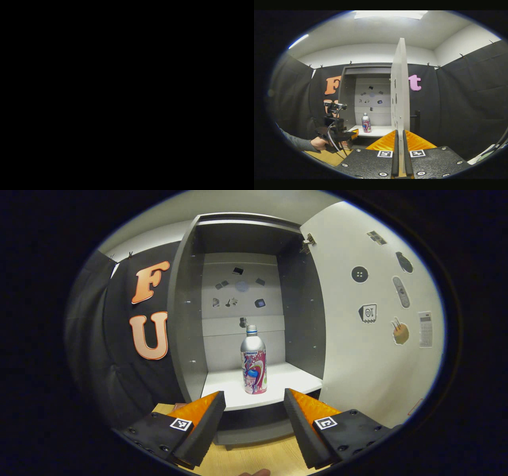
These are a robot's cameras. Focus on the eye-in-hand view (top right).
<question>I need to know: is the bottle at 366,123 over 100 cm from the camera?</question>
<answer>no</answer>
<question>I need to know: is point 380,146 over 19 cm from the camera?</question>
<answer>no</answer>
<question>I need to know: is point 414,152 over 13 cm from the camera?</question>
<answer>no</answer>
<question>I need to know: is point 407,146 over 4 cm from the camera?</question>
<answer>yes</answer>
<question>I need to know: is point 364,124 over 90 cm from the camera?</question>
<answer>no</answer>
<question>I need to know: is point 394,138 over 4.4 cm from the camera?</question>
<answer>yes</answer>
